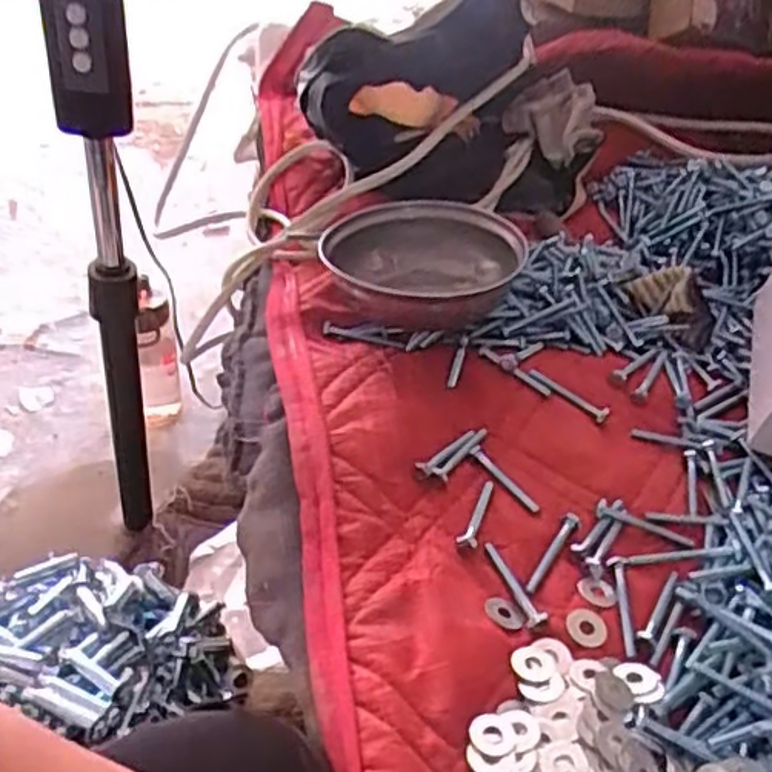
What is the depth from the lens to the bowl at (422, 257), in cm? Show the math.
Edge pixels: (316, 254), (528, 254)
Real span across the line of sight ≈ 15.8 cm
Span in the image = 528 - 316 = 212 px
Focal length ≈ 860 px
Depth = focal length × real span / span in the image = 860 × 15.8 / 212 = 64.1 cm
